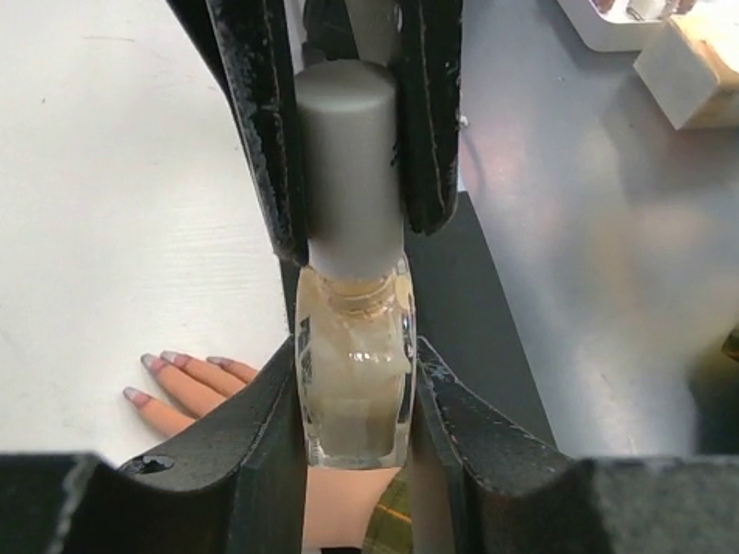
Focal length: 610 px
Operator: So which is further, the small beige polish bottle at pixel (356, 387) or the spot at (277, 335)? Answer in a sentence.
Robot: The spot at (277, 335), it's more distant.
Operator: What's the camera-distance offset of the pale box at pixel (738, 61) beyond the spot at (287, 207)? No need to be exact. Tell me briefly.
Robot: 482 mm behind.
Operator: the spot at (269, 498) vs the spot at (163, 267), which is further away
Answer in a sentence.
Robot: The spot at (163, 267) is the more distant one.
Operator: Depth estimate for the spot at (645, 309), please. No need to be exact. Tell me briefly.
Robot: Approximately 490 mm.
Operator: is the spot at (702, 141) closer than 400 mm to the camera
Robot: no
Operator: What's the camera's distance to the spot at (336, 129)? No need to be exact. Tell me briefly.
Robot: Maybe 82 mm.
